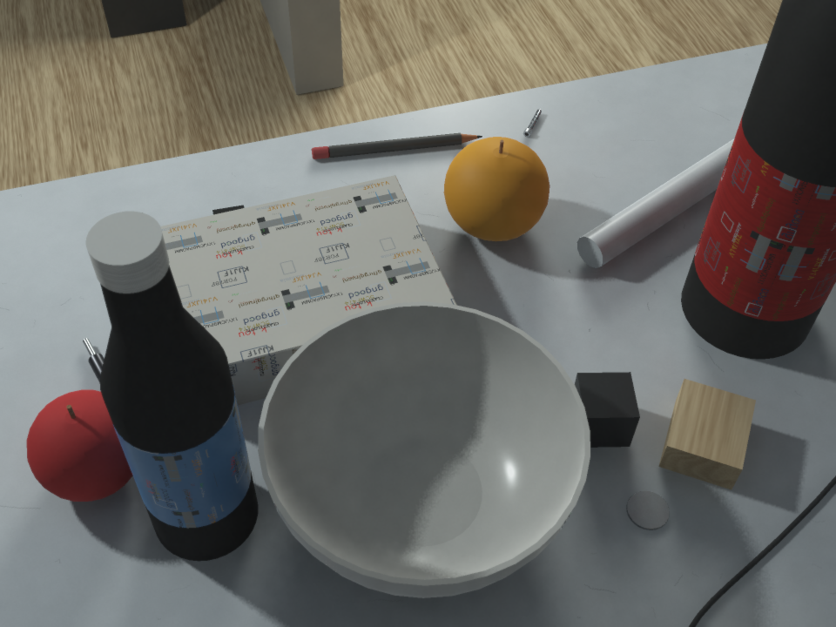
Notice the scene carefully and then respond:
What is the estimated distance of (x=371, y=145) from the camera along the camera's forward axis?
0.773 metres

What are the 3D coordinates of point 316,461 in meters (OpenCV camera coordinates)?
(-0.059, 0.086, 0.584)

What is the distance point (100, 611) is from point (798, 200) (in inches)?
17.44

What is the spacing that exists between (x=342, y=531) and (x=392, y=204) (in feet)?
0.761

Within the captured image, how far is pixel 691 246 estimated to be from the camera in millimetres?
724

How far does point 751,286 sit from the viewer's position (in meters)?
0.613

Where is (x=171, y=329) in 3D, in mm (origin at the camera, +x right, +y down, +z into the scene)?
(-107, 7, 432)

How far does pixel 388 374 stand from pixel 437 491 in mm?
77

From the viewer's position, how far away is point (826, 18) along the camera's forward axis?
48.6 centimetres

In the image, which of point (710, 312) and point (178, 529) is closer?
point (178, 529)

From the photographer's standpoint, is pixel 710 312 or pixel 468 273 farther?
pixel 468 273

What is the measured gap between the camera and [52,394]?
63.1 centimetres

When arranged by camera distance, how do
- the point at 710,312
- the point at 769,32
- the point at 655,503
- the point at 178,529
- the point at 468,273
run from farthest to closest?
the point at 769,32 > the point at 468,273 > the point at 710,312 > the point at 655,503 > the point at 178,529

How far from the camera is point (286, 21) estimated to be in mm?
1705

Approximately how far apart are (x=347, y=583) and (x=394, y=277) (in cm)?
19.4

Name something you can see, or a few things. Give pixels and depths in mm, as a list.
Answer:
- bowl (423, 448): 607 mm
- block (708, 434): 594 mm

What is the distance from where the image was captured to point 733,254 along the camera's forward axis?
60.8cm

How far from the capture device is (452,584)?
1.583 feet
